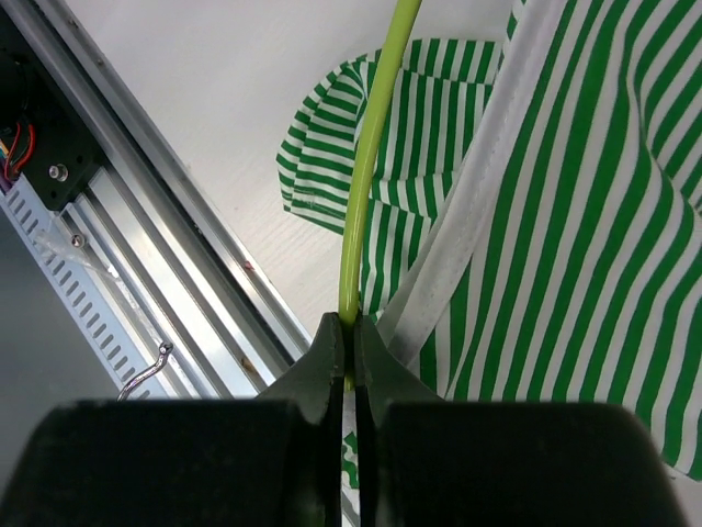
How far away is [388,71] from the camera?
131mm

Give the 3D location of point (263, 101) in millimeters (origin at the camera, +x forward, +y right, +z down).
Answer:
(281, -60, -109)

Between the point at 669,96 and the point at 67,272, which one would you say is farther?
the point at 67,272

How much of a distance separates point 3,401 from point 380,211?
40.3 centimetres

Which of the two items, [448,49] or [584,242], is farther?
[448,49]

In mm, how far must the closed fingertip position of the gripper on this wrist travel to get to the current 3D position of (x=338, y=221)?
123

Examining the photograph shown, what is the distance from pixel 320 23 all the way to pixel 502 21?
10.8cm

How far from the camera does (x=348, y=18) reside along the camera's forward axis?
0.845 feet

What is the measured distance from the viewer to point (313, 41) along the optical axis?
266 millimetres

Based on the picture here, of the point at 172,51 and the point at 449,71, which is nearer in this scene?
the point at 449,71

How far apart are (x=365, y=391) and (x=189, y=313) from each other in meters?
0.263

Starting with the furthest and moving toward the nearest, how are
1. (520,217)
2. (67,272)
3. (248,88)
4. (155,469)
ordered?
(67,272), (248,88), (520,217), (155,469)

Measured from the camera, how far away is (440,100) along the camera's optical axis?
0.730ft

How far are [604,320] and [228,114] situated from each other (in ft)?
0.840

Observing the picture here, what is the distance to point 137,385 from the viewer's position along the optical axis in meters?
0.337

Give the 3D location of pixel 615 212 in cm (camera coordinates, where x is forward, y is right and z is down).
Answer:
(18.7, 11.4, -2.4)

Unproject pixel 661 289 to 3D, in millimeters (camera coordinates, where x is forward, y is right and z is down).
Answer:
(191, 138, 9)

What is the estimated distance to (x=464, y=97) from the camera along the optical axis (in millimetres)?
220

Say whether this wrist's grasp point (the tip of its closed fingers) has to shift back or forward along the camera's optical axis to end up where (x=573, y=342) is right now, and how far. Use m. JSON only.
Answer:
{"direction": "forward", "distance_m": 0.048}

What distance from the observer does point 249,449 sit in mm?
31

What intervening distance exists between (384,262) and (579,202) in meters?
0.099

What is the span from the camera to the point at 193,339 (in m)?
0.316

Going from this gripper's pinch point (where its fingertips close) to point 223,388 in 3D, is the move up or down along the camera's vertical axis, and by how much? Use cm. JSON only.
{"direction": "down", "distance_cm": 6.7}

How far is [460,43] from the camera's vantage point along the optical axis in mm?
219

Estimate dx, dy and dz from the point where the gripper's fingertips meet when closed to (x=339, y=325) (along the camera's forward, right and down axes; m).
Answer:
(-0.020, -0.003, -0.002)

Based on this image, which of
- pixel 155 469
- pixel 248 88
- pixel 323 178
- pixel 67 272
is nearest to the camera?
pixel 155 469

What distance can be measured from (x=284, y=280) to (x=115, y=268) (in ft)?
0.486
